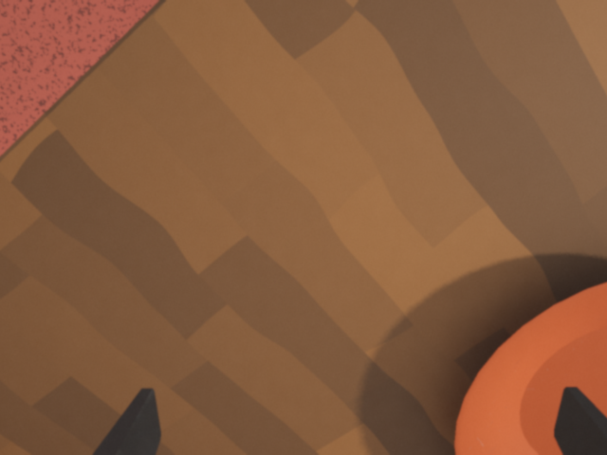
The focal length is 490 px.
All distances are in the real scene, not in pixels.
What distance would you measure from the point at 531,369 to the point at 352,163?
0.144 m

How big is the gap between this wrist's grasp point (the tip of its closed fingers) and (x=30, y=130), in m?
0.177

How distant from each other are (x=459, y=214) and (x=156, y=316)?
15.3 centimetres

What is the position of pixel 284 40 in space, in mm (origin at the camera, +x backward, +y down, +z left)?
(-193, -73, 7)

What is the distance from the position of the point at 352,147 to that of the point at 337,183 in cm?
1.7

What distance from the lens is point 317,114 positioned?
0.670 feet

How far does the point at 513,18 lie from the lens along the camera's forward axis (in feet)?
0.612

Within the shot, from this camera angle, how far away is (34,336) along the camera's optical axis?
0.832 ft

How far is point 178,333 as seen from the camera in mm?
251

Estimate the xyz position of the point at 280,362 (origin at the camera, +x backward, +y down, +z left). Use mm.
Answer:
(-257, 70, 12)

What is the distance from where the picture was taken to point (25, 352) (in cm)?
25.8

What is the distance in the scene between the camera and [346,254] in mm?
230

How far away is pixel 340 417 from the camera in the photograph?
0.889 ft

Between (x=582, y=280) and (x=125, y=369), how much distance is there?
234mm

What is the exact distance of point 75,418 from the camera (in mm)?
275

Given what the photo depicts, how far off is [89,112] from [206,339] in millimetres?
119

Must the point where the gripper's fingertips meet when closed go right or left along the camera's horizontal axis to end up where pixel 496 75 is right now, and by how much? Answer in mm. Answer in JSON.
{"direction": "right", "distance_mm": 63}

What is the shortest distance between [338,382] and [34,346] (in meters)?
0.155

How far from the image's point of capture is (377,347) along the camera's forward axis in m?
0.251

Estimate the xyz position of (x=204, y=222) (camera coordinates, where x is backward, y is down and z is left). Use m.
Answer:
(-0.226, -0.002, 0.044)
